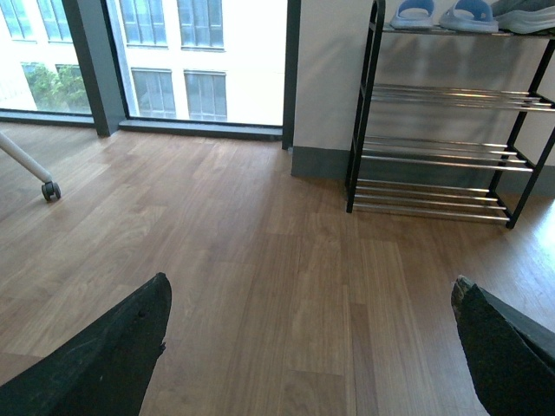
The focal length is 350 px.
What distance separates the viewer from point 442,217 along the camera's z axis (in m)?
1.053

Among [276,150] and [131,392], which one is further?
[276,150]

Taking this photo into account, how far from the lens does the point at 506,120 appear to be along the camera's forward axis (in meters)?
1.064

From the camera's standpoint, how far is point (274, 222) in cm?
102.6

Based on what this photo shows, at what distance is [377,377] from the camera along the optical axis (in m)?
0.615

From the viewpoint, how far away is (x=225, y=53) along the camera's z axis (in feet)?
5.094

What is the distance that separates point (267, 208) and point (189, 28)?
98.2cm

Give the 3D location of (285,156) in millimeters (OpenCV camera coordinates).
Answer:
(35, -235, 1438)

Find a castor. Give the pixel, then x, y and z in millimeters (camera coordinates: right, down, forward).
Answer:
[50, 190], at (-728, -74, 1102)

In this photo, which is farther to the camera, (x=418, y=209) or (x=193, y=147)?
(x=193, y=147)

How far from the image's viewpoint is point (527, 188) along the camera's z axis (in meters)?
0.989

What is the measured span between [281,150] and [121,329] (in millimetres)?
1449

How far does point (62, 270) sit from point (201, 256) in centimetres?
33.6

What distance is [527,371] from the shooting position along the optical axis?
0.231 ft

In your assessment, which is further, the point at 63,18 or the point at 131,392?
the point at 63,18

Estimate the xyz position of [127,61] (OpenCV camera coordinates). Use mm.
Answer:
(-712, -721, 1637)

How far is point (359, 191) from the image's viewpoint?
117.5 cm

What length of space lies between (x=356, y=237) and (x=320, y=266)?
0.548ft
